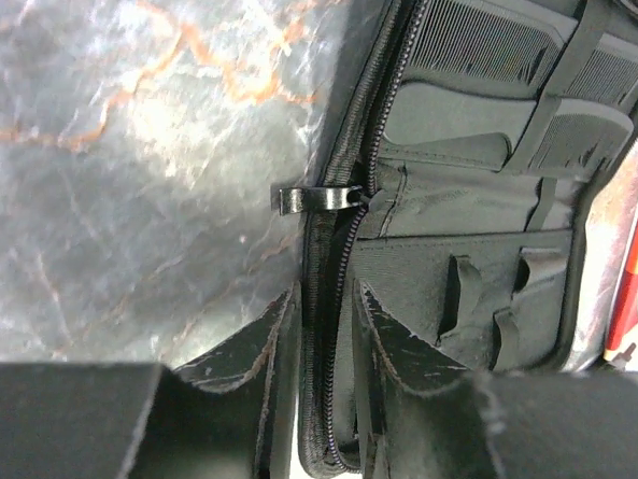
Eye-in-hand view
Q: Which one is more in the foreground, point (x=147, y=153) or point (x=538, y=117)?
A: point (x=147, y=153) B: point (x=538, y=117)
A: A
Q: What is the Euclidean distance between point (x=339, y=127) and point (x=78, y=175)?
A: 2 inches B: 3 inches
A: B
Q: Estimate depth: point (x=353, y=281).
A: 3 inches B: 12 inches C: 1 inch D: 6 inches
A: D
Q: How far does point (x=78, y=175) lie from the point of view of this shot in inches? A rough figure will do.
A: 4 inches
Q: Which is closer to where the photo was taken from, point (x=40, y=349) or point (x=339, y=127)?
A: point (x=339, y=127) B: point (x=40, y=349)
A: B
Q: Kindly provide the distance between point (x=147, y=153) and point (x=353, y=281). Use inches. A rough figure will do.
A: 3 inches
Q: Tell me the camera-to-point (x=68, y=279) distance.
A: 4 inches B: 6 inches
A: A
